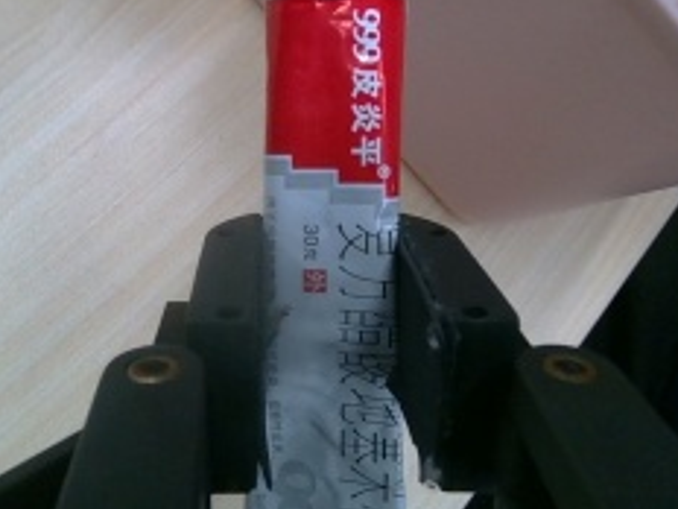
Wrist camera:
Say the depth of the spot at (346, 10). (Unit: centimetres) 9.4
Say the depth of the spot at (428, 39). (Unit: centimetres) 19.1
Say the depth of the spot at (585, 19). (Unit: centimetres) 15.0
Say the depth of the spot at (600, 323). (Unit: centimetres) 36.4
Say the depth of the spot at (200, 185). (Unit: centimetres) 22.1
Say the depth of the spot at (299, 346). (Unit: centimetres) 9.7
